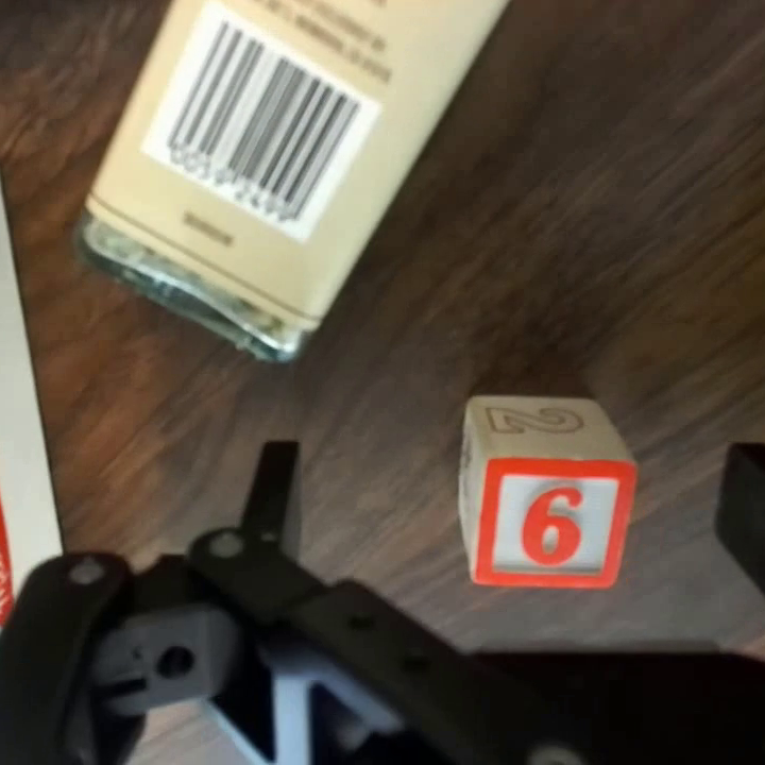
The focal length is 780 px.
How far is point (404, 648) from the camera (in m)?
0.09
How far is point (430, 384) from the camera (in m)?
0.18
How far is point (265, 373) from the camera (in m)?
0.18
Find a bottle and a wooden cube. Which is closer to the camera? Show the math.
Bottle: pixel (270, 159), depth ≈ 11.7 cm
Wooden cube: pixel (554, 523), depth ≈ 15.5 cm
Compare the depths: 11.7 < 15.5
Closer to the camera: bottle
